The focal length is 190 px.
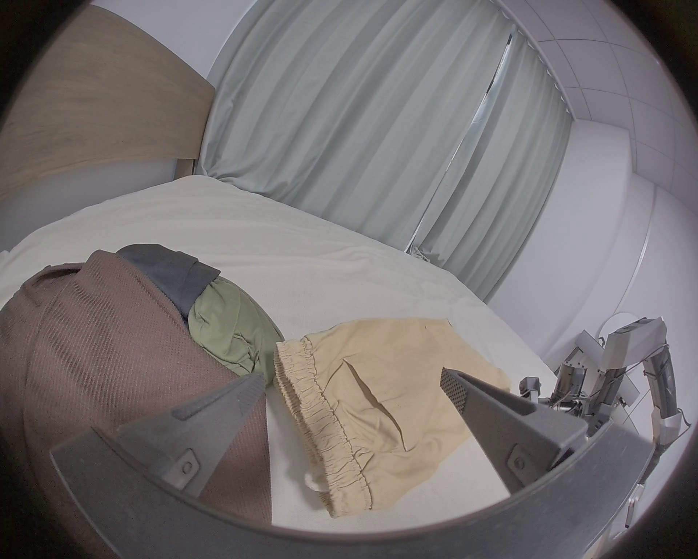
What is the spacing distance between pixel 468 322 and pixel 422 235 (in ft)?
2.851

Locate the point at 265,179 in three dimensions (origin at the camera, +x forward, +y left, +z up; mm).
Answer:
(895, 448, 543)

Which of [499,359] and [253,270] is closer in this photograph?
[253,270]

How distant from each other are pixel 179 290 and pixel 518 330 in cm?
242.4

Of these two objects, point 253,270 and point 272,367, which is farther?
point 253,270

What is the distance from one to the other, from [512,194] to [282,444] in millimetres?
2063

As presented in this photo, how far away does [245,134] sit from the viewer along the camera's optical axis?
743 millimetres

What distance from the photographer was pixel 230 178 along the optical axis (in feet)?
2.718

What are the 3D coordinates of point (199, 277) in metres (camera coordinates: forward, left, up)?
(0.192, 0.181, 0.003)

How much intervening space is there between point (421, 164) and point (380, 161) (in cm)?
27.7

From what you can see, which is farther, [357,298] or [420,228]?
[420,228]

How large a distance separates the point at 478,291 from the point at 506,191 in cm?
102.3

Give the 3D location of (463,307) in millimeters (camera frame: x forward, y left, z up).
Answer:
(772, -519, -125)

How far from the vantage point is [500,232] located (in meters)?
1.436

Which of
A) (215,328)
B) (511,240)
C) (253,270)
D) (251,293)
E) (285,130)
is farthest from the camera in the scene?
(511,240)

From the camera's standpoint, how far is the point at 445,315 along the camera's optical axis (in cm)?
57.9

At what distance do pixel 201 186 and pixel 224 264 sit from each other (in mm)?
606

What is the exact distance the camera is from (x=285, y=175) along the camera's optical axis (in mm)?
897

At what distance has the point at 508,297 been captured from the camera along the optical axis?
164.9 cm

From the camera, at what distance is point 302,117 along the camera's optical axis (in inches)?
30.39

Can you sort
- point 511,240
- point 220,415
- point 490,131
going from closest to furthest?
point 220,415 → point 490,131 → point 511,240

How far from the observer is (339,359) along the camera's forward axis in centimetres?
18.5

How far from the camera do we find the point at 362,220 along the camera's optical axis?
1177 millimetres
